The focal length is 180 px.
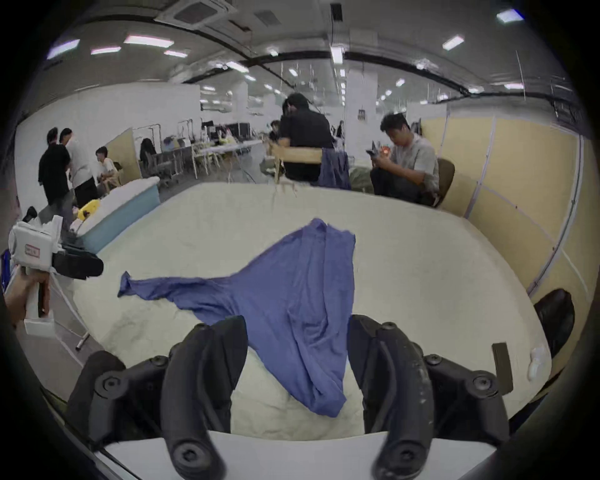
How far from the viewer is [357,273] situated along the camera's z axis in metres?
0.477

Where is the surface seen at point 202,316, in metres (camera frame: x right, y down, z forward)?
(-0.223, 0.174, 0.343)

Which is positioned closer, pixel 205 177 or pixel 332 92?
pixel 205 177

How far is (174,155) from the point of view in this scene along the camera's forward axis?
3199mm

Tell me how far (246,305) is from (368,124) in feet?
22.070

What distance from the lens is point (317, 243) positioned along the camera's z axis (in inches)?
22.21

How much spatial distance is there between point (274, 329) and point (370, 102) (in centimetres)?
693.3

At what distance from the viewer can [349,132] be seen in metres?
5.369

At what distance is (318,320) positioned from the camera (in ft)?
1.180

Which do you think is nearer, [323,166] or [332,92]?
[323,166]

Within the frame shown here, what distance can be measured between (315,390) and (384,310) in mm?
241

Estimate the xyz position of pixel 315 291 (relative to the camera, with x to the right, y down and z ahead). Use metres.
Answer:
(0.037, 0.125, 0.426)

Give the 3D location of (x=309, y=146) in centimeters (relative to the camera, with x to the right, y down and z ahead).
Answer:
(6.3, -63.7, 109.2)

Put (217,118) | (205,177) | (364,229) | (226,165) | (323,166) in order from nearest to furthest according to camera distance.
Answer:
(364,229), (323,166), (205,177), (226,165), (217,118)

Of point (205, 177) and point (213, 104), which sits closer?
point (205, 177)

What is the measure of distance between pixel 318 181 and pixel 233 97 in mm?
7409

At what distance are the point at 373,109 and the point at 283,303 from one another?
6820mm

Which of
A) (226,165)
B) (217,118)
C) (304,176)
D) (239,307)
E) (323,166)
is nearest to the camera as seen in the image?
(239,307)

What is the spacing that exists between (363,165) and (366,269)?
5.708 ft

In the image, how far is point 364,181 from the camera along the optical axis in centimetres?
186.9

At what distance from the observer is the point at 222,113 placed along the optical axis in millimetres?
5463

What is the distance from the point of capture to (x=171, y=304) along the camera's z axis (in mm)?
358

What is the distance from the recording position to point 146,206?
759 mm
